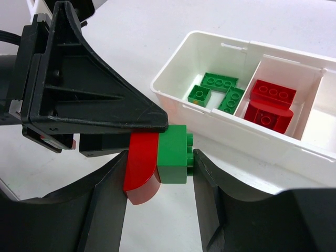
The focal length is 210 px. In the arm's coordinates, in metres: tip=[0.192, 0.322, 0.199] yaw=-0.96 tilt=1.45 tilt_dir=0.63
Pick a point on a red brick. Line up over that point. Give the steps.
Red brick: pixel (142, 168)
Spot straight below the gripper: (161, 154)
Error right in the image ≈ -0.009 m
Error up in the image ≈ -0.017 m
Image right, in the arm's axes = (cos(yaw), sin(yaw)) = (cos(-0.96), sin(-0.96)) = (0.574, -0.819)
Image up, in the arm's axes = (-sin(yaw), cos(yaw)) = (0.819, 0.574)
Move = error right × image right + error up × image up = -0.009 × (0.574, -0.819) + (-0.017) × (0.819, 0.574) = (-0.019, -0.002) m
New position = tip + move = (0.192, 0.322) + (-0.019, -0.002) = (0.173, 0.320) m
Length of the move = √((-0.019)² + (-0.002)²) = 0.019 m
Lined up before the move (within 0.02 m)? 0.019 < 0.02, so yes
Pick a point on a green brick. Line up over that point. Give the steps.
Green brick: pixel (173, 155)
Spot straight below the gripper: (161, 154)
Error right in the image ≈ 0.011 m
Error up in the image ≈ -0.009 m
Image right, in the arm's axes = (cos(yaw), sin(yaw)) = (cos(-0.96), sin(-0.96)) = (0.574, -0.819)
Image up, in the arm's axes = (-sin(yaw), cos(yaw)) = (0.819, 0.574)
Move = error right × image right + error up × image up = 0.011 × (0.574, -0.819) + (-0.009) × (0.819, 0.574) = (-0.001, -0.014) m
New position = tip + move = (0.192, 0.322) + (-0.001, -0.014) = (0.191, 0.308) m
Length of the move = √((-0.001)² + (-0.014)²) = 0.014 m
Lined up before the move (within 0.02 m)? 0.014 < 0.02, so yes
